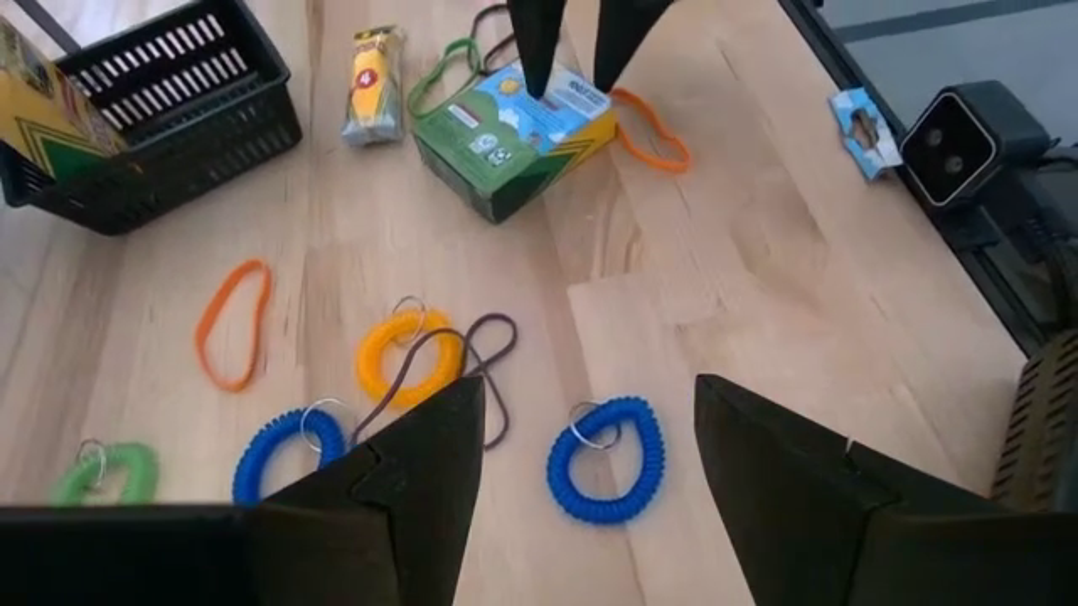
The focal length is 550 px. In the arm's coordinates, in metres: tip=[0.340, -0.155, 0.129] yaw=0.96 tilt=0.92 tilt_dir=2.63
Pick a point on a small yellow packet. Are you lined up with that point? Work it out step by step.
Small yellow packet: pixel (373, 116)
Where the gripper would land if lowered vertically: (609, 530)
Error right in the picture ≈ -0.126 m
Error up in the picture ≈ 0.227 m
Picture right, in the arm's axes = (cos(yaw), sin(yaw)) = (cos(0.96), sin(0.96)) = (0.574, 0.819)
Picture up, in the arm's axes = (-sin(yaw), cos(yaw)) = (-0.819, 0.574)
Move = error right × picture right + error up × picture up = -0.126 × (0.574, 0.819) + 0.227 × (-0.819, 0.574) = (-0.258, 0.027) m
Target = tip + move = (0.340, -0.155) + (-0.258, 0.027) = (0.082, -0.128) m
Distance to move = √((-0.258)² + 0.027²) = 0.259 m
Lined up (within 0.02 m)? 0.259 ≥ 0.02, so no
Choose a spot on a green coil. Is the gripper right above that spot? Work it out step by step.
Green coil: pixel (128, 457)
Where the gripper would land if lowered vertically: (609, 530)
Error right in the picture ≈ -0.224 m
Error up in the picture ≈ 0.034 m
Picture right, in the arm's axes = (cos(yaw), sin(yaw)) = (cos(0.96), sin(0.96)) = (0.574, 0.819)
Picture up, in the arm's axes = (-sin(yaw), cos(yaw)) = (-0.819, 0.574)
Move = error right × picture right + error up × picture up = -0.224 × (0.574, 0.819) + 0.034 × (-0.819, 0.574) = (-0.156, -0.164) m
Target = tip + move = (0.340, -0.155) + (-0.156, -0.164) = (0.184, -0.319) m
Distance to move = √((-0.156)² + (-0.164)²) = 0.226 m
Lined up (within 0.02 m)? 0.226 ≥ 0.02, so no
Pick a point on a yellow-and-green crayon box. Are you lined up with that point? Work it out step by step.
Yellow-and-green crayon box: pixel (54, 127)
Where the gripper would land if lowered vertically: (609, 530)
Error right in the picture ≈ -0.276 m
Error up in the picture ≈ 0.189 m
Picture right, in the arm's axes = (cos(yaw), sin(yaw)) = (cos(0.96), sin(0.96)) = (0.574, 0.819)
Picture up, in the arm's axes = (-sin(yaw), cos(yaw)) = (-0.819, 0.574)
Move = error right × picture right + error up × picture up = -0.276 × (0.574, 0.819) + 0.189 × (-0.819, 0.574) = (-0.313, -0.118) m
Target = tip + move = (0.340, -0.155) + (-0.313, -0.118) = (0.027, -0.273) m
Distance to move = √((-0.313)² + (-0.118)²) = 0.335 m
Lined up (within 0.02 m)? 0.335 ≥ 0.02, so no
